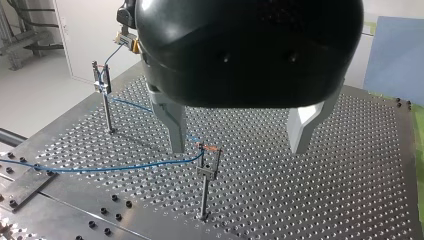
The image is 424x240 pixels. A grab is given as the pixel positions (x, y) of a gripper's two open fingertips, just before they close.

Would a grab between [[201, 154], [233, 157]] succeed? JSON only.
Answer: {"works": false, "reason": "finger_hits_object"}

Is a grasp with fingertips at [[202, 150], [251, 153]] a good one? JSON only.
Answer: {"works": false, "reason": "slips"}

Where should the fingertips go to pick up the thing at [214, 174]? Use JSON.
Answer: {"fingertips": [[189, 160], [226, 164]]}

